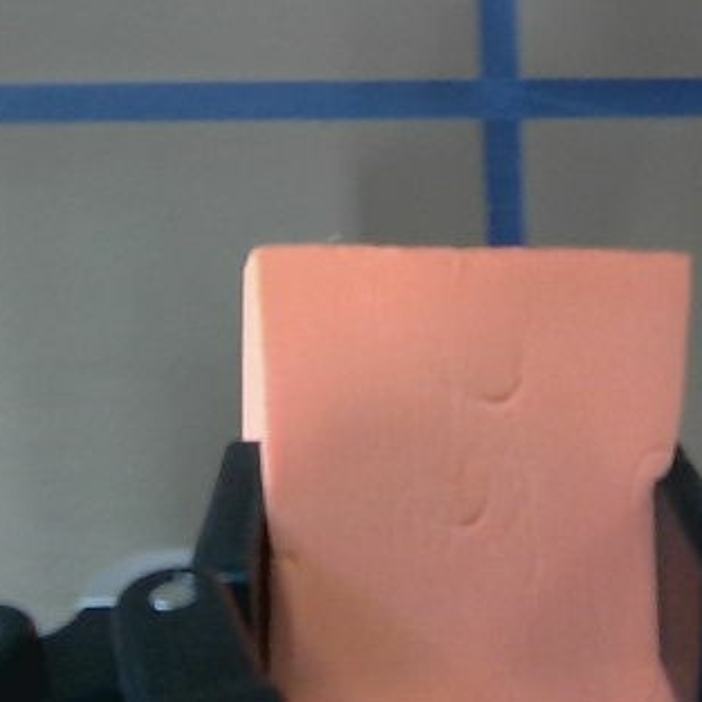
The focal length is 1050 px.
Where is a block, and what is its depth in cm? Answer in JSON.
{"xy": [463, 411], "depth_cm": 13.6}
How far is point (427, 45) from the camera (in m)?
0.253
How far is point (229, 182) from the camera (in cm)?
25.7
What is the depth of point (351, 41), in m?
0.253
